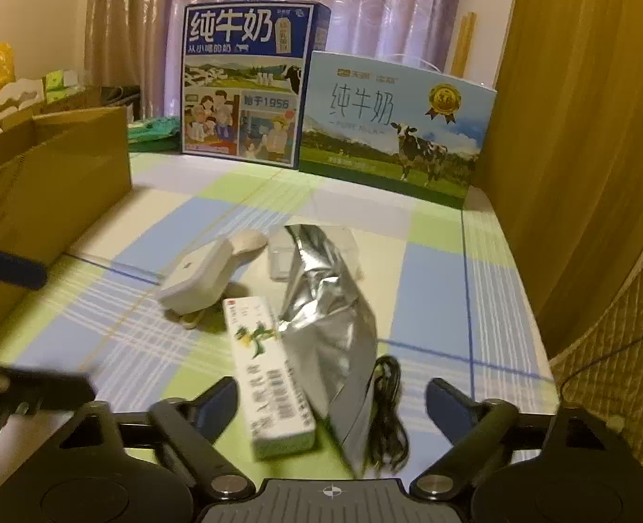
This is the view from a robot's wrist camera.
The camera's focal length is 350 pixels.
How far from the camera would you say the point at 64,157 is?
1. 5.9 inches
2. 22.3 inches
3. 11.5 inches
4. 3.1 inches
3. 11.5 inches
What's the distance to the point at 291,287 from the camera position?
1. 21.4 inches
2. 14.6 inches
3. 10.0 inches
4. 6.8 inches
3. 10.0 inches
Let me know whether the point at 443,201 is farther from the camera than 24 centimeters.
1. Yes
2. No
1. Yes
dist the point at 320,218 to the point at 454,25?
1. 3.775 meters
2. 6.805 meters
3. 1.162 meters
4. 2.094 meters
3. 1.162 meters
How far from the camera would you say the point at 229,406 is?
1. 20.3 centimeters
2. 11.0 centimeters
2. 11.0 centimeters
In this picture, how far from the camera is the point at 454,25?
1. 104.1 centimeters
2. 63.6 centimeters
1. 104.1 centimeters
